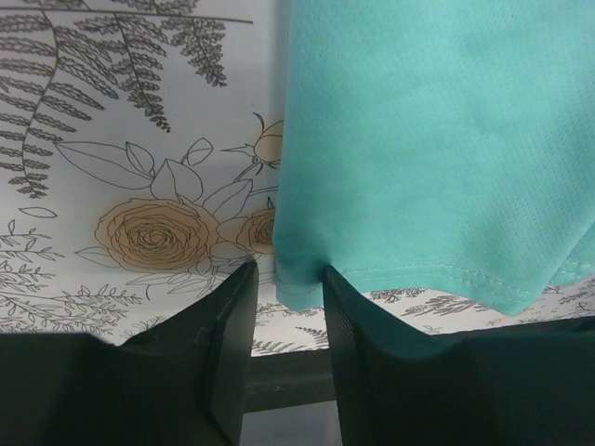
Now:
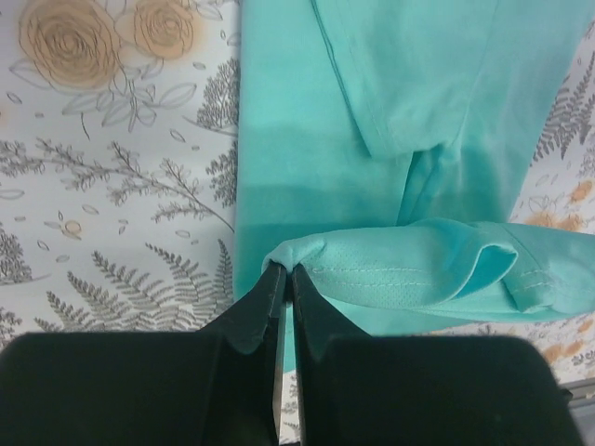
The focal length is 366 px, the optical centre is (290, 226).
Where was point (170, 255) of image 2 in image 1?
out of view
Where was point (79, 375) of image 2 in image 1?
on the gripper
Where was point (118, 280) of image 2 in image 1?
out of view
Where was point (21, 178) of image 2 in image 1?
out of view
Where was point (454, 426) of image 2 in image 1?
on the gripper
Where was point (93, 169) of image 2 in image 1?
out of view
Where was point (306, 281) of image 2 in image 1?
on the gripper
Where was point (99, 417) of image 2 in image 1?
on the gripper
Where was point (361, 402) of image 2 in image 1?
on the gripper
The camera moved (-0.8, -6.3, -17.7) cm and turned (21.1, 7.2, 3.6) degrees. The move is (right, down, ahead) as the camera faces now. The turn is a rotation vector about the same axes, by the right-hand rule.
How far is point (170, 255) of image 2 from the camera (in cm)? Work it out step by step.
Same point in image 1: out of view, so can't triangulate
Depth ~ 22.4 cm
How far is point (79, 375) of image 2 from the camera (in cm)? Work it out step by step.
Same point in image 1: it moves with the camera, so can't triangulate
Depth ~ 3.0 cm
